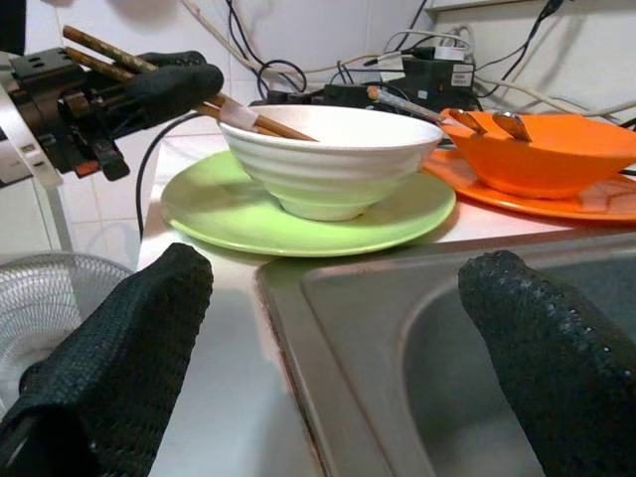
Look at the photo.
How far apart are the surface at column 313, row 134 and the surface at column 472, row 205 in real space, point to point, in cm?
roughly 15cm
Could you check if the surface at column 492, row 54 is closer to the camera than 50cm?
no
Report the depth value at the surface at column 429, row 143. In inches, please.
roughly 10in
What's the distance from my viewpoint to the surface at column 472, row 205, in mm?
roughly 344mm
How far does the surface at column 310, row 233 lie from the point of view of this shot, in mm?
roughly 255mm
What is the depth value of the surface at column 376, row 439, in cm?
roughly 13cm
